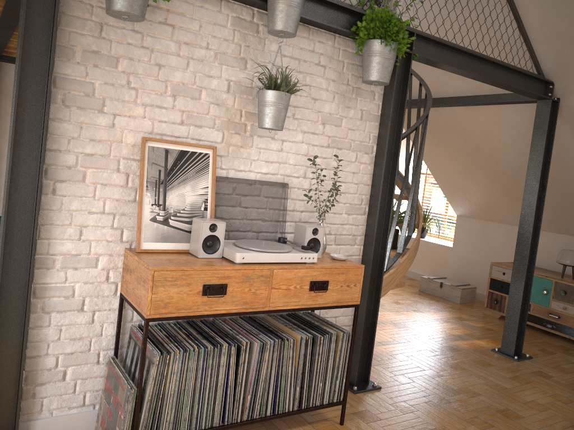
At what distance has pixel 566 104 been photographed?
446 cm

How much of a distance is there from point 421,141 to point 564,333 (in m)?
2.84

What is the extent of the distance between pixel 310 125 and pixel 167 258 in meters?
1.26

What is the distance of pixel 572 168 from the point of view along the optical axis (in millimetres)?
4993

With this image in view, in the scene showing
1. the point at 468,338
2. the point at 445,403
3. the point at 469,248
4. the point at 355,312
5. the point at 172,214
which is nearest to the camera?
the point at 172,214

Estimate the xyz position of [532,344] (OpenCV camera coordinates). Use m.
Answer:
(2.47, 1.52, 5.00)

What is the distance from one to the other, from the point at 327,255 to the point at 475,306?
4.05 metres

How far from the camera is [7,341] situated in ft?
7.48

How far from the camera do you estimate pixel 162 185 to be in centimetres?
256

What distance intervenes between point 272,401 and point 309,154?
4.80 feet

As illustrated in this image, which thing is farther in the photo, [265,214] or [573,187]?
[573,187]

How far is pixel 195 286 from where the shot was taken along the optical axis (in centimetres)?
231

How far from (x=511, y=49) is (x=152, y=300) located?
352cm

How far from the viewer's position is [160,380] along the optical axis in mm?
2290

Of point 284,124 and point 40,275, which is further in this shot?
point 284,124

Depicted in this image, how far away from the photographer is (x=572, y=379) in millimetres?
4157

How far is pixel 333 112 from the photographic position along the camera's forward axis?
3.21 m

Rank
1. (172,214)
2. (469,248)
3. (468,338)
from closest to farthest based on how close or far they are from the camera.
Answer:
(172,214) < (468,338) < (469,248)

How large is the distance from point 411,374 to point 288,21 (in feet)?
9.08

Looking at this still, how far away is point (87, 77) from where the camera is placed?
238 cm

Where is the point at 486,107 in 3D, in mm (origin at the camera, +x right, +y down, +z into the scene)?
(2064, -893, 5143)

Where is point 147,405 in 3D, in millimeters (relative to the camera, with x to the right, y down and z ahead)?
(-635, 964, 2264)

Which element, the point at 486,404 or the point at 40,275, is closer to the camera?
the point at 40,275
